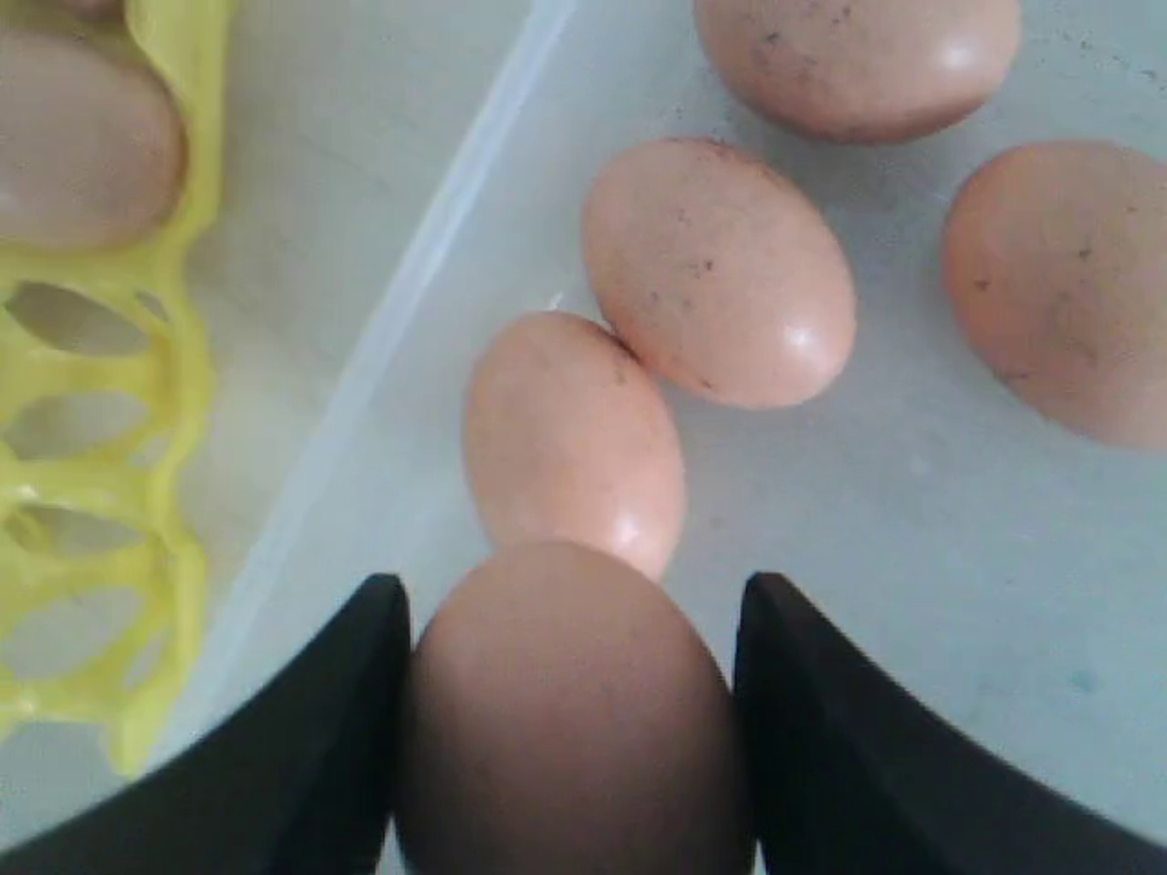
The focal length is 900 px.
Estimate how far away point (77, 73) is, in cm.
17.1
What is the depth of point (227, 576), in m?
0.225
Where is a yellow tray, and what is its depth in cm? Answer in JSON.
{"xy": [179, 35], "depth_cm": 18.6}
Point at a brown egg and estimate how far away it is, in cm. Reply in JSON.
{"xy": [569, 733], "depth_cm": 8.9}
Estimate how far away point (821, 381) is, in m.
0.154
